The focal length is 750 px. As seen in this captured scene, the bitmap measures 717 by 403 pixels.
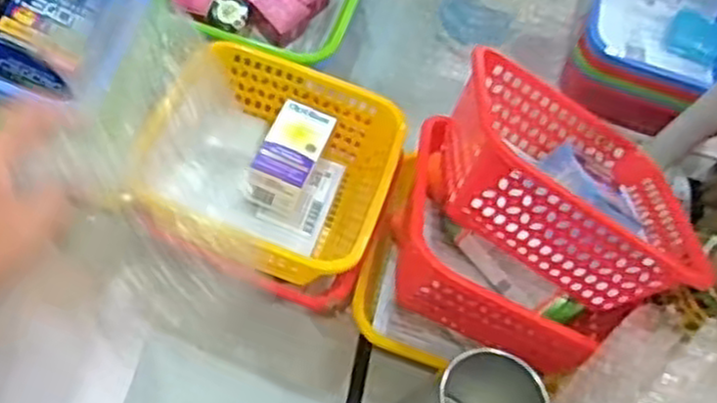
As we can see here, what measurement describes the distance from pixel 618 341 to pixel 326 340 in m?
0.274

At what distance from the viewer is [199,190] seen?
75.2 centimetres

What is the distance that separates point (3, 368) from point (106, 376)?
3.86 inches

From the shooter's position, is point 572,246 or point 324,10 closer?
point 572,246

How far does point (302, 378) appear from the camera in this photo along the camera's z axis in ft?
2.502

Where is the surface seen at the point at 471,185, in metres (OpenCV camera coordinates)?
(0.083, -0.012, 0.630)

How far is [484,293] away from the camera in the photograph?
65.8cm

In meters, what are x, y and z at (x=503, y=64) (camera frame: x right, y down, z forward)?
(0.129, -0.130, 0.770)

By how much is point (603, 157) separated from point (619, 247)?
203mm

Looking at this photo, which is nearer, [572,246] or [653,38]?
[572,246]

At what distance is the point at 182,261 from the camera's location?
2.452ft

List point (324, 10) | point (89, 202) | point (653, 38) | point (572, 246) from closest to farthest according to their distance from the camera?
point (572, 246), point (89, 202), point (324, 10), point (653, 38)

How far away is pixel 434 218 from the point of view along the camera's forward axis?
0.776 meters

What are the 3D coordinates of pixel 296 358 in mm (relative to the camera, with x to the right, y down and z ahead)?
(-68, 162, 767)

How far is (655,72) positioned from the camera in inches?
35.60

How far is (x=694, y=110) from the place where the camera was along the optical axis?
0.872m

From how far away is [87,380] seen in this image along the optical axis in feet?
2.223

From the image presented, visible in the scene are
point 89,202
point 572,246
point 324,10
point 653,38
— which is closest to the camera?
point 572,246

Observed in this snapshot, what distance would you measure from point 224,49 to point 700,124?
49.6cm

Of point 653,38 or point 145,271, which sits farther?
point 653,38

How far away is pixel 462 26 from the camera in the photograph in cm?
90.3

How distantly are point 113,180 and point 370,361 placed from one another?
31.8 cm

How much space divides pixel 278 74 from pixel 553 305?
34.6 centimetres
